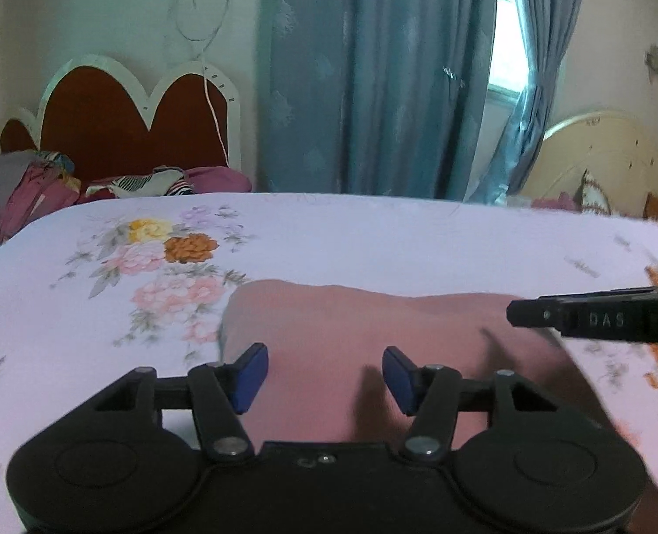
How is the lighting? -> The room is softly lit, with bright daylight showing through a gap in the curtains.
Could you work out the distance between the floral bed sheet at (379, 240) and the spot at pixel (49, 277)? I need it in centimetres. -> 42.7
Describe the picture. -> A black gripper with blue tips is over a pink cloth on a pale floral surface, with blue curtains and headboards in the background.
From where the camera stands, is the spot at pixel (442, 213) or the red heart-shaped headboard at (125, 113) closer? -> spot at pixel (442, 213)
What's the depth to the floral bed sheet at (379, 240)? I need it in centimetres. -> 41.3
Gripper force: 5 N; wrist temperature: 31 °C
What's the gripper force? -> 5 N
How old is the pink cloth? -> Can't tell from a photo.
Checking: how far is the spot at pixel (326, 89) from my camera right now? I need it in centimetres. -> 104.2
